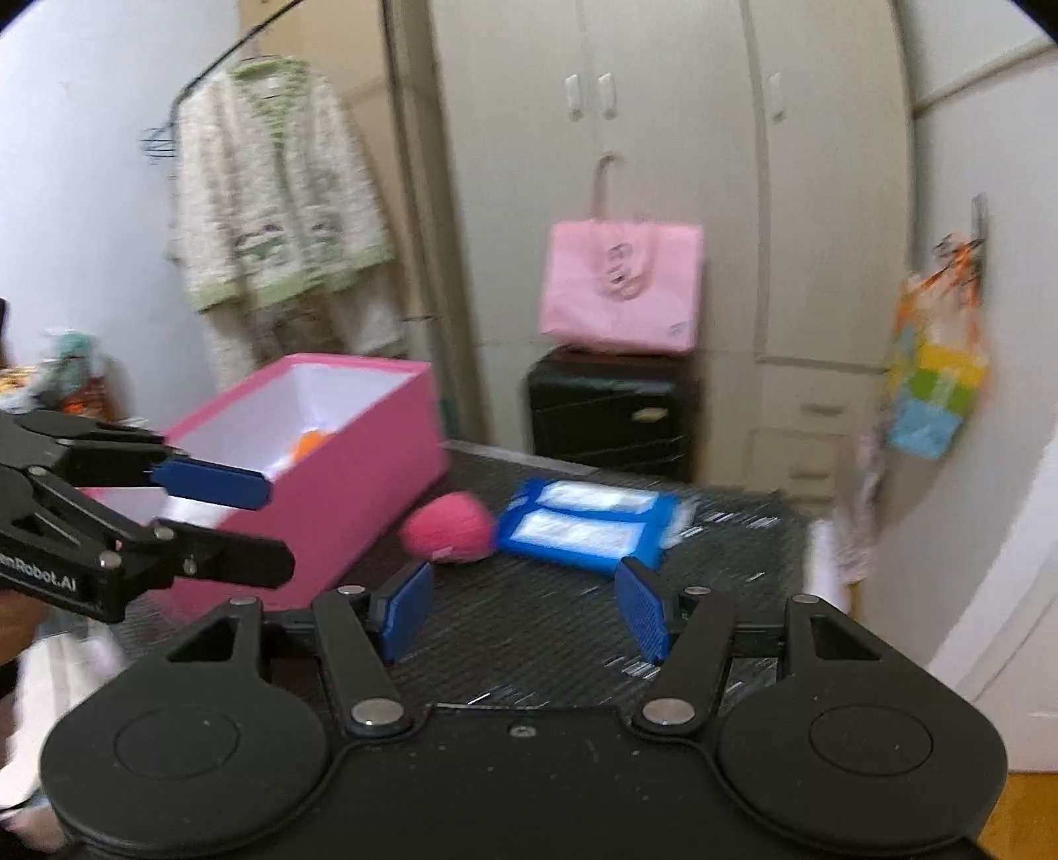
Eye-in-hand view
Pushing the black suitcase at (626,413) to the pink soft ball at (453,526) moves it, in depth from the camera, closer
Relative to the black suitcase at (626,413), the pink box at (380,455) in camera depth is closer.
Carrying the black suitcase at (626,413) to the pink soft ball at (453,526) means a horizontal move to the left in the frame.
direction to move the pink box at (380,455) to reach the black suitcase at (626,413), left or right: right
